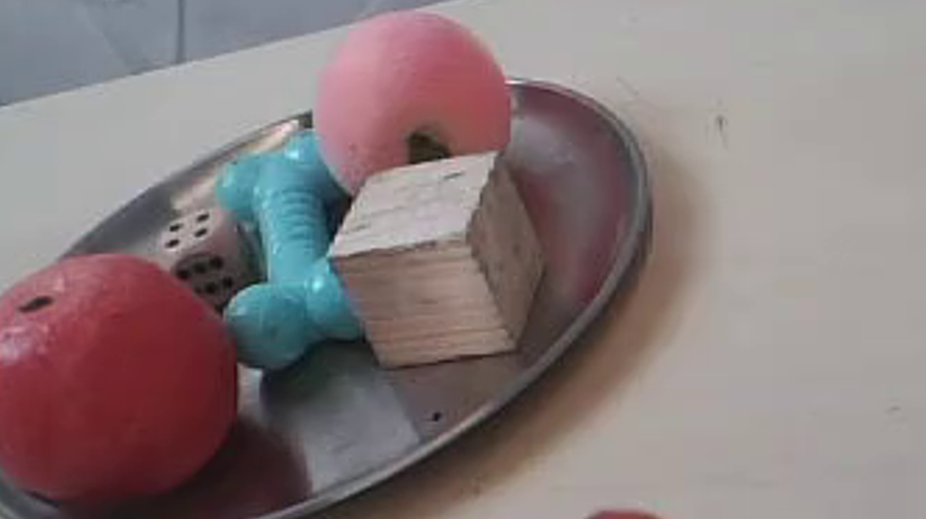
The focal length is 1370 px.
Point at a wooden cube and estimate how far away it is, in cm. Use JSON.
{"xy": [439, 260], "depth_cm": 43.4}
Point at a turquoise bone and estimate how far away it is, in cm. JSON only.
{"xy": [283, 224], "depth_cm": 52.1}
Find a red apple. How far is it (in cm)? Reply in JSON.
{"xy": [104, 375], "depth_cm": 42.1}
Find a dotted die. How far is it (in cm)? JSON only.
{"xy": [207, 249], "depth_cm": 54.5}
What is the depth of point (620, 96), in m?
0.576
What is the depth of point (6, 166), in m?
0.727
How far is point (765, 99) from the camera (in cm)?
53.6
